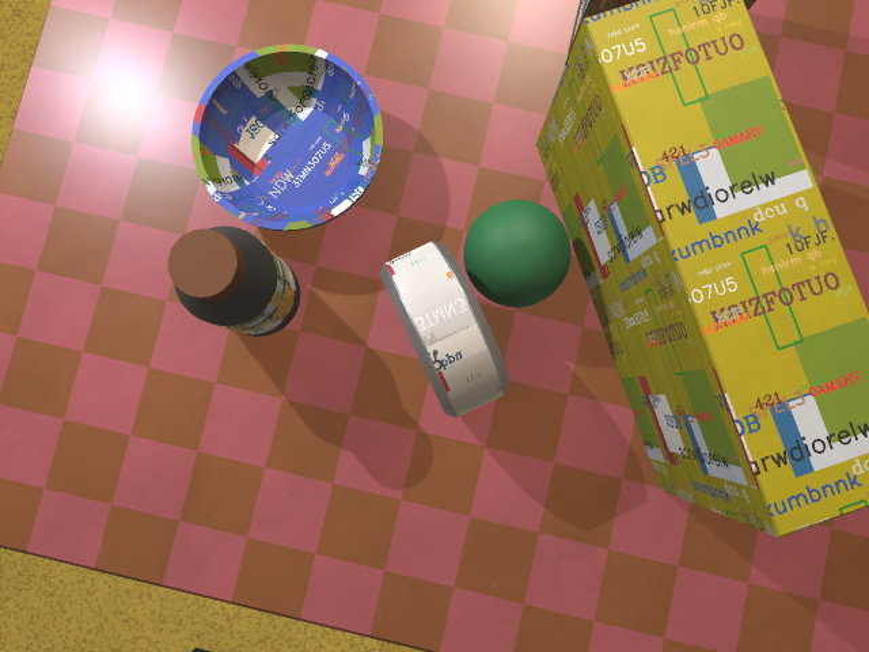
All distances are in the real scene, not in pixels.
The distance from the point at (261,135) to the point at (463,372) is 190 millimetres.
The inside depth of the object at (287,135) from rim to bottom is 31 millimetres.
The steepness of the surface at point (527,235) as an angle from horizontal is 9°.
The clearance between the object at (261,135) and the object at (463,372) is 36 millimetres.
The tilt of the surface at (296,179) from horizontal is 0°.
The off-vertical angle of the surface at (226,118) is 31°.
